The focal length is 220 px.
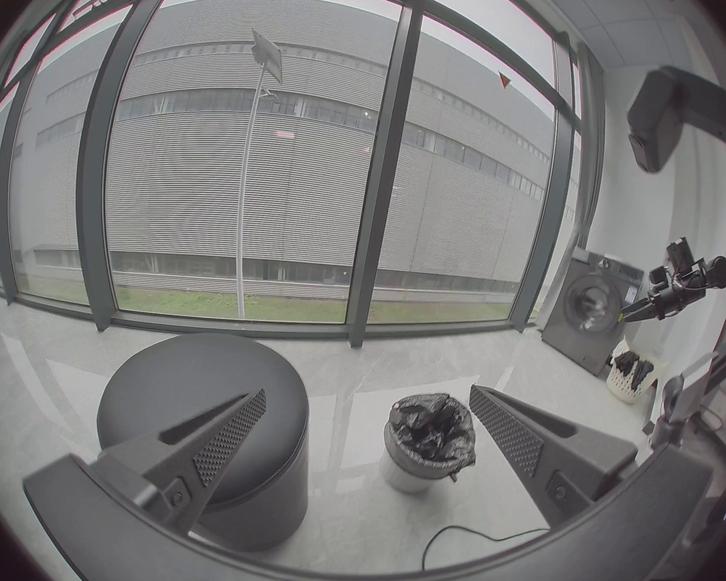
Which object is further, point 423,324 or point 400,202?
point 423,324

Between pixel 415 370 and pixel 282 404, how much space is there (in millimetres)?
888

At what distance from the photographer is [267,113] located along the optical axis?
723 millimetres

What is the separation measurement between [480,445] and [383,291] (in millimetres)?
877

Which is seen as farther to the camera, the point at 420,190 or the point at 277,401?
the point at 420,190

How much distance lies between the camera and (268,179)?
2.789 ft

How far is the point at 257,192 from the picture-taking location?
0.860 m

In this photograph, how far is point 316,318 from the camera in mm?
1197

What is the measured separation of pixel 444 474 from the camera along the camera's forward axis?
39.4 cm

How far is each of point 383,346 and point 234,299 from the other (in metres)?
0.845

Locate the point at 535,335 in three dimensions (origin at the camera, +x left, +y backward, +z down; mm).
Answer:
(-1502, -1564, 402)

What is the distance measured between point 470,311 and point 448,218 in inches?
28.63

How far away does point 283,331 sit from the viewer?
1104mm

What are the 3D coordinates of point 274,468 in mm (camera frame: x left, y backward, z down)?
(104, -201, 210)

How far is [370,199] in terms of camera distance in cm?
94.5

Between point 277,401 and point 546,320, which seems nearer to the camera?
point 277,401

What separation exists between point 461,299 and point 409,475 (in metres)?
1.202

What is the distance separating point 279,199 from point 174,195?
520 mm

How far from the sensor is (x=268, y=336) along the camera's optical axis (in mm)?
1090

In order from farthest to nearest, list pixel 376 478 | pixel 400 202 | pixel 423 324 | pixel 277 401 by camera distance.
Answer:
1. pixel 423 324
2. pixel 400 202
3. pixel 376 478
4. pixel 277 401

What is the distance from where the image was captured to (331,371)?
0.960 m

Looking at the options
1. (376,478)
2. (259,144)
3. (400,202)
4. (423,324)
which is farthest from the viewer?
(423,324)

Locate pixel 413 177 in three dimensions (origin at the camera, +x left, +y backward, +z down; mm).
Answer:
(-259, -1002, -575)
